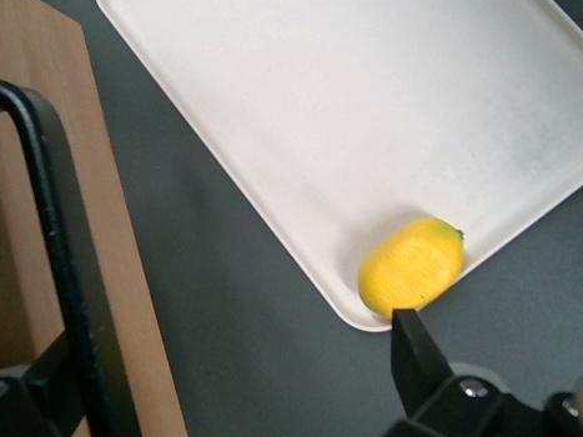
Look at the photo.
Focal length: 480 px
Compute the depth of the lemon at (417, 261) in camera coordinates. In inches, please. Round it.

13 in.

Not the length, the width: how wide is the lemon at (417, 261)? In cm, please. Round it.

5 cm.

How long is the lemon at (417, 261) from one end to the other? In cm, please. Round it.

8 cm.

